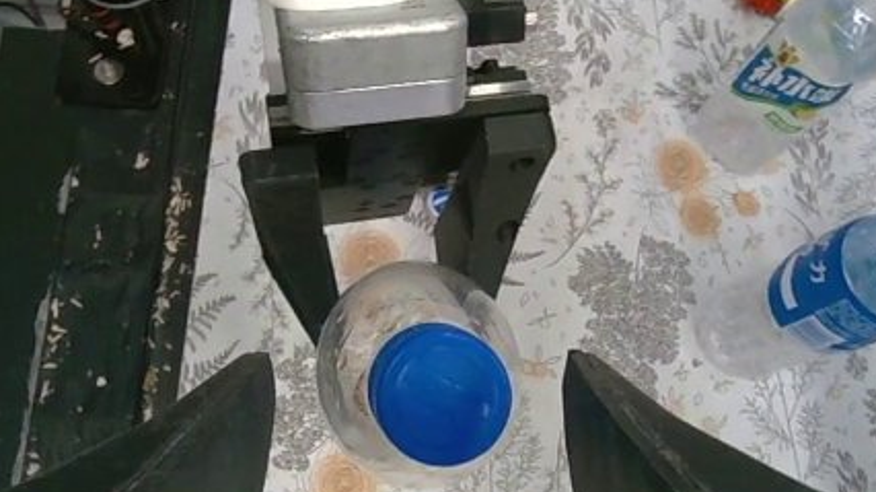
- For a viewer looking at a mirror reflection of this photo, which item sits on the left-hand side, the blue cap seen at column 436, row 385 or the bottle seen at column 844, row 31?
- the bottle
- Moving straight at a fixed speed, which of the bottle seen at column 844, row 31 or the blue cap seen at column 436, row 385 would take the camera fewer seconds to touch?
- the blue cap
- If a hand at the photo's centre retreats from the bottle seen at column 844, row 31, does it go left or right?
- left
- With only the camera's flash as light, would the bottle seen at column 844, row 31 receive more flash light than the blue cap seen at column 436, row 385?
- no
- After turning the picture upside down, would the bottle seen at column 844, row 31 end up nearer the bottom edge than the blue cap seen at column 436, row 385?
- yes
